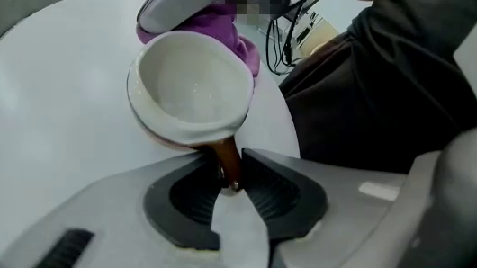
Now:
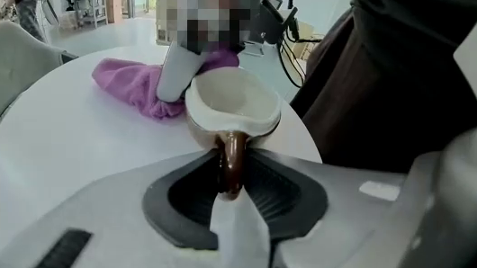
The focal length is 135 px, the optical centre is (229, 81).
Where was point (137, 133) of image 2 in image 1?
[121, 109]
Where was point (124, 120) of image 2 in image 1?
[110, 89]
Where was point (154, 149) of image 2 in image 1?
[136, 134]
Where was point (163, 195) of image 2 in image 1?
on the gripper
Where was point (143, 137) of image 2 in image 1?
[127, 115]
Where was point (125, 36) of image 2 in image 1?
out of view
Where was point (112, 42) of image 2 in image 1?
out of view
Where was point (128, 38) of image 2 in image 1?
out of view
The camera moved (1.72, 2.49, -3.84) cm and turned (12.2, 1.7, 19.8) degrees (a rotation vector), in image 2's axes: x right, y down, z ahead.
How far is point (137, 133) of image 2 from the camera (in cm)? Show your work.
Same point in image 1: (121, 109)
Lens distortion: too large to triangulate
Depth ≈ 13.8 cm
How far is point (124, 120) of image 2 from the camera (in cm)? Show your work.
Same point in image 1: (110, 89)
Lens distortion: too large to triangulate
Depth ≈ 14.5 cm
